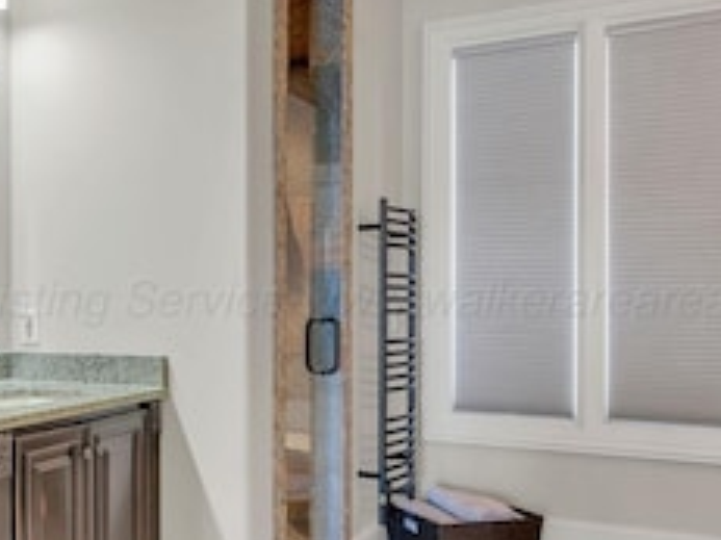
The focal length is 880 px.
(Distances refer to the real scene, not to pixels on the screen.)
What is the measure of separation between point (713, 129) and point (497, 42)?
918mm

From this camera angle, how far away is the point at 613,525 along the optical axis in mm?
4009

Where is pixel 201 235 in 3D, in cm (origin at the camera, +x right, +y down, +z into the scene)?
(-48, -10, 260)

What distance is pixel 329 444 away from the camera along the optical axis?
3.46m

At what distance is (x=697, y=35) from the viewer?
4.01 metres

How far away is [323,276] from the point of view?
3439 millimetres

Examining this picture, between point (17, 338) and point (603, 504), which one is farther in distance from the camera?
point (603, 504)

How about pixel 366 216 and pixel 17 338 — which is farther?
pixel 366 216

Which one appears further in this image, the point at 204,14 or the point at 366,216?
the point at 366,216

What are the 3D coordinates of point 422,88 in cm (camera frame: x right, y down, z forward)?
(24, -82, 427)

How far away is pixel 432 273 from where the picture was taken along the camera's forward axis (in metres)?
4.22

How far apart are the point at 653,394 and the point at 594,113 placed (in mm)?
1185

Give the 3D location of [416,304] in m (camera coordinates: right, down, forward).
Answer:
(0.21, 0.16, 4.19)

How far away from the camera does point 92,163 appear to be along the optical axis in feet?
8.91

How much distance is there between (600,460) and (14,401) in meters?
2.64

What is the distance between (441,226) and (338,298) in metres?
0.99

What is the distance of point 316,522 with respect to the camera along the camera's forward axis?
3.53 metres

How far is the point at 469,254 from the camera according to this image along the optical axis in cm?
420

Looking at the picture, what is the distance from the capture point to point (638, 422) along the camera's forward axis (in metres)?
4.01

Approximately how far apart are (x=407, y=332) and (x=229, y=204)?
1.75m

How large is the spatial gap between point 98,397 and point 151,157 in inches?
30.6
